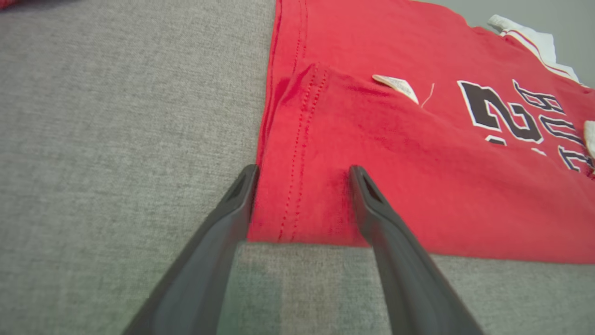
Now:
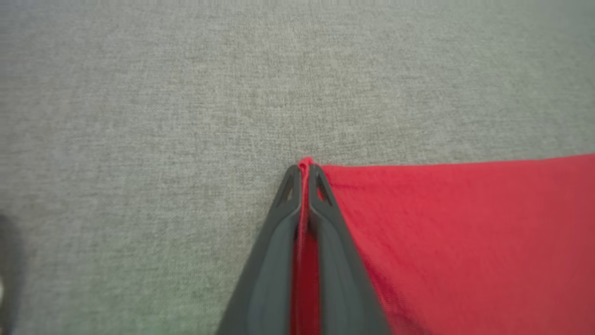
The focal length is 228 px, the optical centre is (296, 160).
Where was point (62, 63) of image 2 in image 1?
out of view
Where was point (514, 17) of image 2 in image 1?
out of view
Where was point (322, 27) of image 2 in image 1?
out of view
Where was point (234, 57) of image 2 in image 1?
out of view
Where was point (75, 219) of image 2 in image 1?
out of view
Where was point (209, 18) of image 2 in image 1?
out of view
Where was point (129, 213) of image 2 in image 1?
out of view
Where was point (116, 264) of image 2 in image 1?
out of view
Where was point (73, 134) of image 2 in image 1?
out of view
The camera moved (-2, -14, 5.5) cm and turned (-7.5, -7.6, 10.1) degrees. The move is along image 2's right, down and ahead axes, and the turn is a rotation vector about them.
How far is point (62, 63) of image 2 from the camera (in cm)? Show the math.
In image 1: out of view, so can't triangulate
Depth ≈ 10.2 cm
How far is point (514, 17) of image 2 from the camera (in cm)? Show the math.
In image 1: out of view, so can't triangulate
Depth ≈ 14.4 cm
